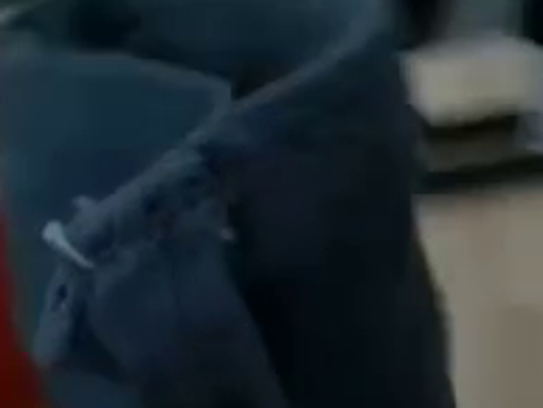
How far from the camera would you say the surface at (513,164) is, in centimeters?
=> Maybe 70.9 cm.
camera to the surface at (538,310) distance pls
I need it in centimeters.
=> 61.8 cm from the camera.
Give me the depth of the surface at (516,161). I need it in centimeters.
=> That's 70.8 cm.
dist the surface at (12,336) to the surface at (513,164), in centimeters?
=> Straight line: 39.3 cm.
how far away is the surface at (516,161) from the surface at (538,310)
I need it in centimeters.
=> Around 13.8 cm, point to point.
